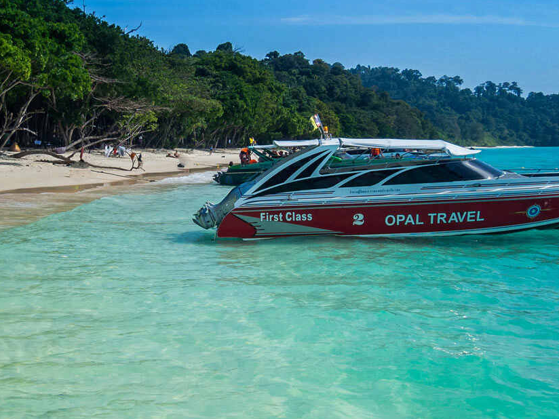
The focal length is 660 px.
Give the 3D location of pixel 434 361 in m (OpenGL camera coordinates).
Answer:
(1.53, -1.50, -6.53)

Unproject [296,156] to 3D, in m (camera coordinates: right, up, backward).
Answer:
(0.31, 1.00, -12.54)

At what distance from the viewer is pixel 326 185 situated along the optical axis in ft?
41.8

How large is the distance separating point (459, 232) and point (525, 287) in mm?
3158

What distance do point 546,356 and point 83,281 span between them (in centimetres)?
637

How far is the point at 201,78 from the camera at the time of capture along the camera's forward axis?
75321 millimetres

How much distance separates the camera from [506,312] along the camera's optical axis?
8402mm

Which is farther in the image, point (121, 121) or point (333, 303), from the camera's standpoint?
point (121, 121)

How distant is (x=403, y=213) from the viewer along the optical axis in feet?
42.1

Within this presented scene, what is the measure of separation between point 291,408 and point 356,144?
31.4ft

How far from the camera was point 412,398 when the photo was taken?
18.5 ft

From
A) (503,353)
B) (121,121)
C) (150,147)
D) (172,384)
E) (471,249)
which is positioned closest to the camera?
(172,384)

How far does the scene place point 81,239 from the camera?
1360cm

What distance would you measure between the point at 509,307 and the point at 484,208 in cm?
441

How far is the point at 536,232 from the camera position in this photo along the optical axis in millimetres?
15022

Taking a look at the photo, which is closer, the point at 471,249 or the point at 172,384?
the point at 172,384

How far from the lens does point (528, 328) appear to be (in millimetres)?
7704

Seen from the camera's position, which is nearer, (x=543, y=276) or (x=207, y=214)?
(x=543, y=276)

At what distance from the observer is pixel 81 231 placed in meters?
14.8

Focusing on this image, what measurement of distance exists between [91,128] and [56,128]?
22.1ft

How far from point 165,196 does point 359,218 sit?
14.1m

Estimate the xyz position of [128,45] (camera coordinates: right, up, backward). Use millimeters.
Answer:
(-10679, 11617, -46212)

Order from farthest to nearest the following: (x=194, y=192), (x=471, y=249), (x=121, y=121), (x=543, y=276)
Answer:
(x=121, y=121)
(x=194, y=192)
(x=471, y=249)
(x=543, y=276)
